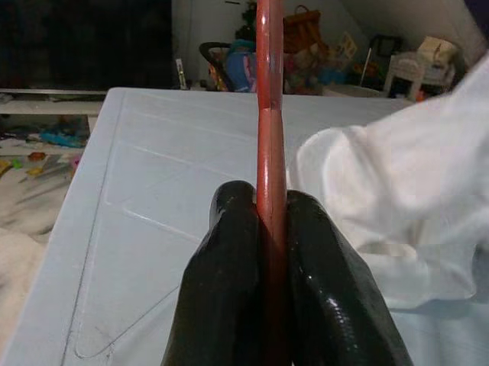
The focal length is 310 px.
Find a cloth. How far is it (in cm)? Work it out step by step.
Position in the image: (401, 181)
Edge pixels: (387, 116), (469, 296)
Size in pixels = √((469 - 387)² + (296 - 116)²) = 198 px
Actual size ≈ 13.6 cm
Distance from the camera = focal length × actual size / size in pixels = 310 × 13.6 / 198 = 21.3 cm
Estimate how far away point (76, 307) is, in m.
0.19
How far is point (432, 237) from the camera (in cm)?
18.3
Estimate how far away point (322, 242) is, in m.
0.07
